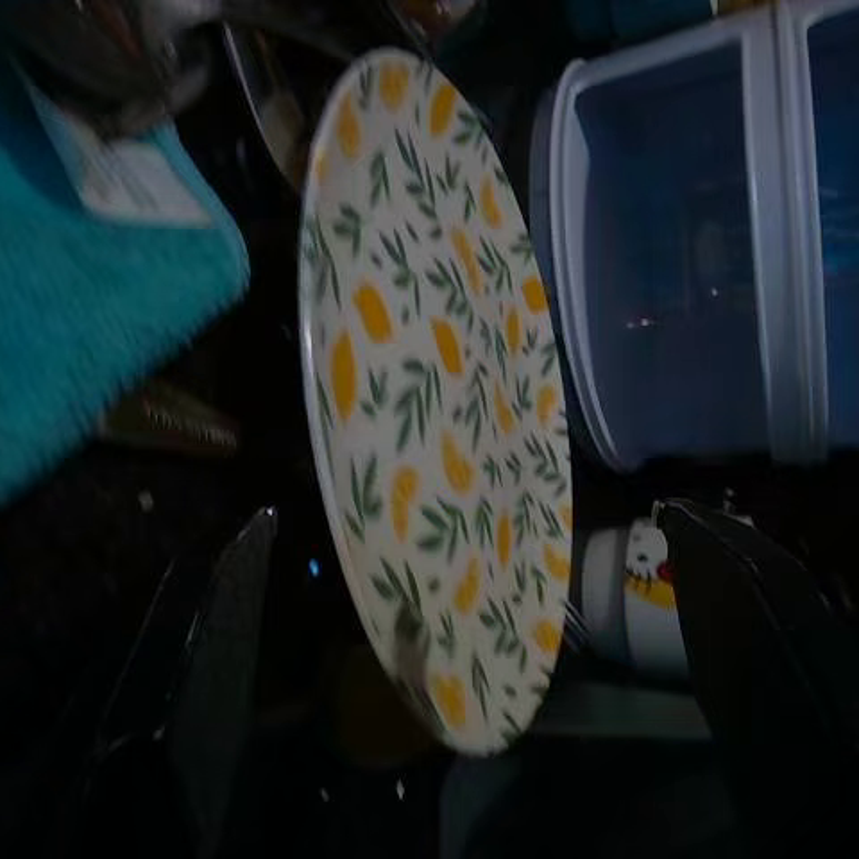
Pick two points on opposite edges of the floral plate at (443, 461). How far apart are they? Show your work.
Actual span ≈ 19.0 cm
Endpoints: (384, 49), (485, 754)
Span in pixels = √((485 - 384)² + (754 - 49)²) = 712 px
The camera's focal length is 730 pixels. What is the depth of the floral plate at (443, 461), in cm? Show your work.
Depth = focal length × actual span / span in pixels = 730 × 19.0 / 712 = 19.5 cm
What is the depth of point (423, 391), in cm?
21.6
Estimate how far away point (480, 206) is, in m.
0.269
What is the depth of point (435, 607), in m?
0.201
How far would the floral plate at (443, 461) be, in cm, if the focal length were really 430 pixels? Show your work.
Depth = focal length × actual span / span in pixels = 430 × 19.0 / 712 = 11.5 cm
